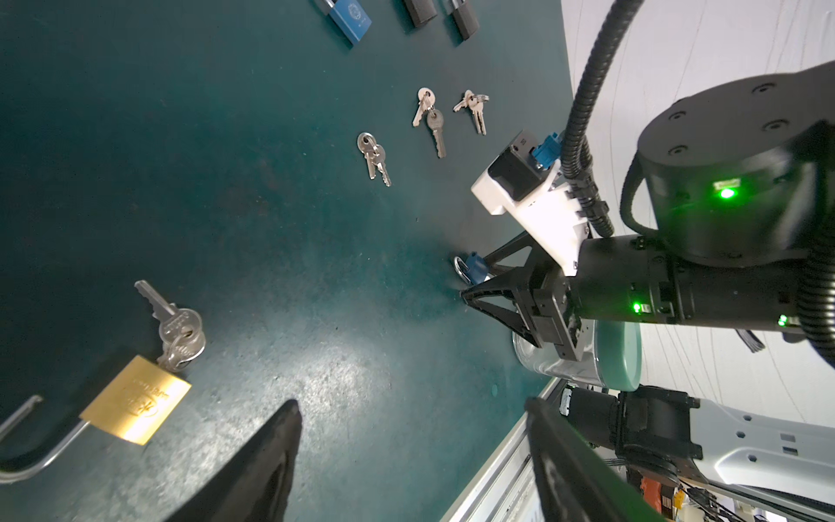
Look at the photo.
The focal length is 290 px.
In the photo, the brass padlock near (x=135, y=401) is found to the left of the gripper.
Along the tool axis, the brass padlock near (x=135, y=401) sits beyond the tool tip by 0.8 inches.
